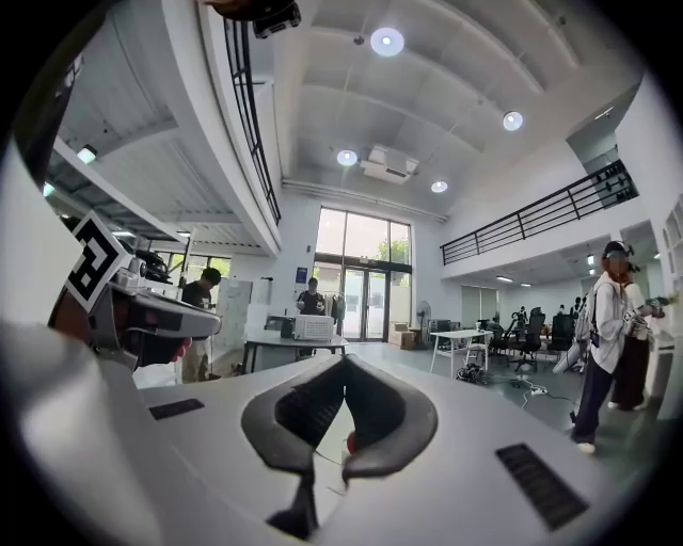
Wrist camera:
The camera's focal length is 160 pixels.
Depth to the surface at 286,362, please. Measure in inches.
around 125.3 in
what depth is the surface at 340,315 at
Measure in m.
around 4.864 m
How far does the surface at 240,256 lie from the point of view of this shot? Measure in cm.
around 470.7 cm
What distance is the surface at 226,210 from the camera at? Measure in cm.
around 277.0 cm
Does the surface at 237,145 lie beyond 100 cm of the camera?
yes
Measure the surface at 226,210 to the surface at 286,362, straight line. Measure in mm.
around 3458 mm
